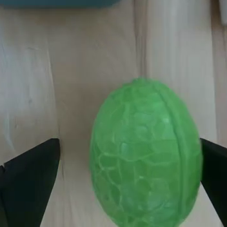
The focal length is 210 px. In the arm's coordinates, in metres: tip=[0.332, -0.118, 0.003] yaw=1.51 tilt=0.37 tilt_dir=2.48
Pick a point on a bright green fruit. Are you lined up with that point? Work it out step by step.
Bright green fruit: at (145, 163)
Where the gripper would land: (128, 149)
Error right in the picture: about -0.003 m
Error up in the picture: about 0.002 m
Picture right, in the arm's axes = (cos(yaw), sin(yaw)) = (cos(1.51), sin(1.51)) = (0.061, 0.998)
Picture up, in the arm's axes = (-sin(yaw), cos(yaw)) = (-0.998, 0.061)
Move = error right * picture right + error up * picture up = -0.003 * (0.061, 0.998) + 0.002 * (-0.998, 0.061) = (-0.002, -0.003) m
Target = tip + move = (0.332, -0.118) + (-0.002, -0.003) = (0.330, -0.121) m
Length of the move = sqrt((-0.002)^2 + (-0.003)^2) = 0.004 m
Lined up (within 0.02 m)? 0.004 < 0.02, so yes
